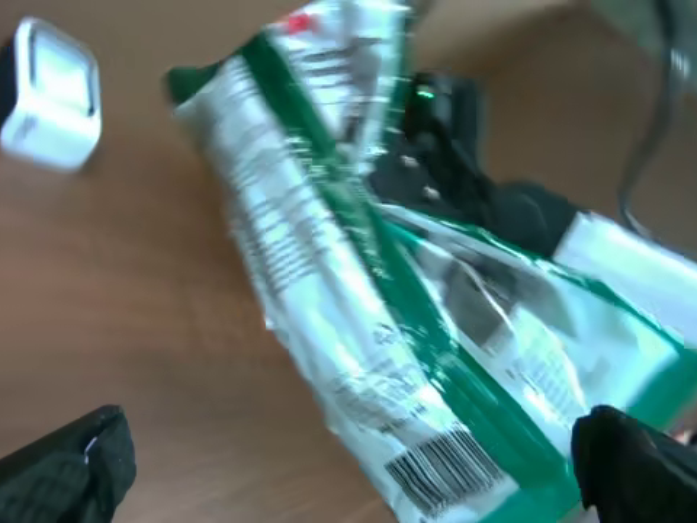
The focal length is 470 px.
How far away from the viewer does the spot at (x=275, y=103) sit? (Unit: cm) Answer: 20.9
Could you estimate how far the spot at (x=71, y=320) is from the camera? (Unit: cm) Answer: 41.5
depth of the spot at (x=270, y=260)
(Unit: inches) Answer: 7.8
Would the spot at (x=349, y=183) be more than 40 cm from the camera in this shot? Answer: no
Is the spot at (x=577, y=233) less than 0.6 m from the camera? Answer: yes
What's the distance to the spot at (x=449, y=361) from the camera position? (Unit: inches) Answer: 7.2
